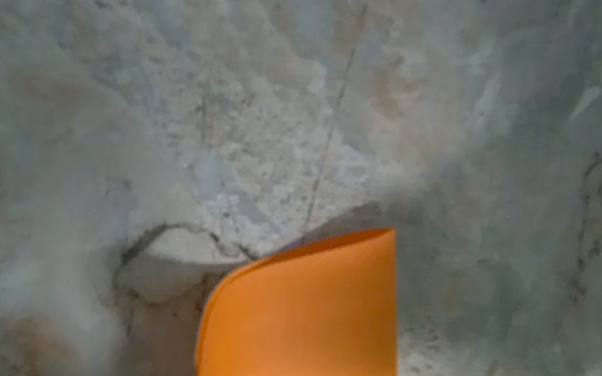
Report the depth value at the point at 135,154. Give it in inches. About 3.0 in
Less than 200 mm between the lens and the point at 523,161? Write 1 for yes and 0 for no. 1
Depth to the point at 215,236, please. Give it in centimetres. About 8.7 cm
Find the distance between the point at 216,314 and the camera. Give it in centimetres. About 8.9 cm
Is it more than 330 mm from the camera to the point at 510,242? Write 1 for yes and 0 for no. 0
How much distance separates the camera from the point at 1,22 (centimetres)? About 6.4 cm
